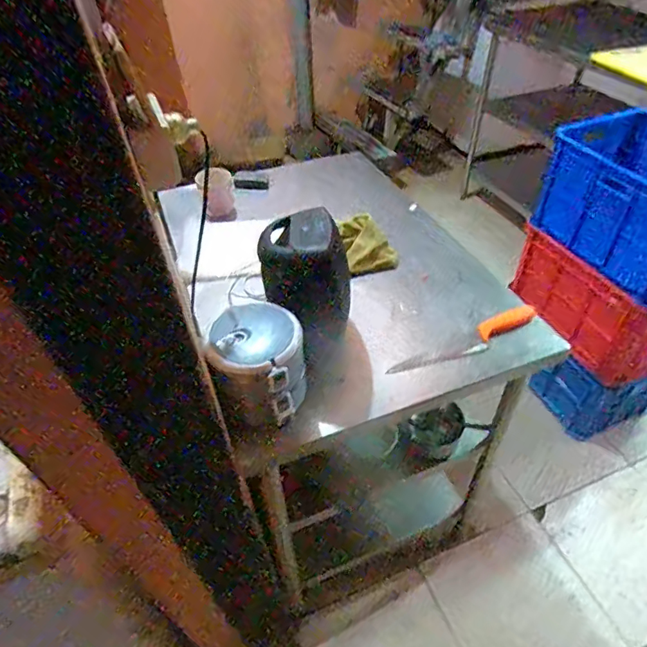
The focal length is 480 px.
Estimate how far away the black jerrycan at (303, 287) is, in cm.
82.0
